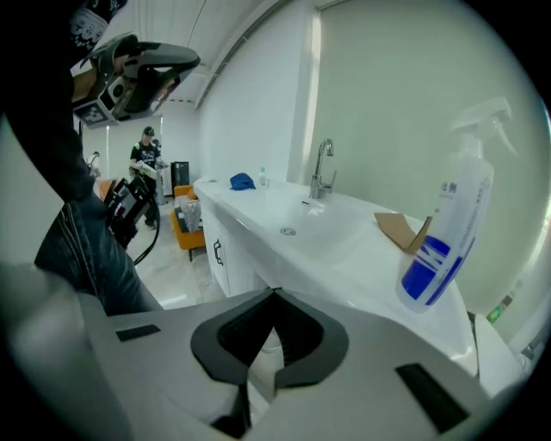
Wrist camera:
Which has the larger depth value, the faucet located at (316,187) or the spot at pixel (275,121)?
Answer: the spot at pixel (275,121)
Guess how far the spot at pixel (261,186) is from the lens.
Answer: around 0.828 metres
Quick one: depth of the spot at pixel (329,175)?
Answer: around 0.735 metres
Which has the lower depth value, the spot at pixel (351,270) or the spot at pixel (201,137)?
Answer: the spot at pixel (351,270)
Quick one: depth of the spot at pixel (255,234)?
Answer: around 0.213 metres
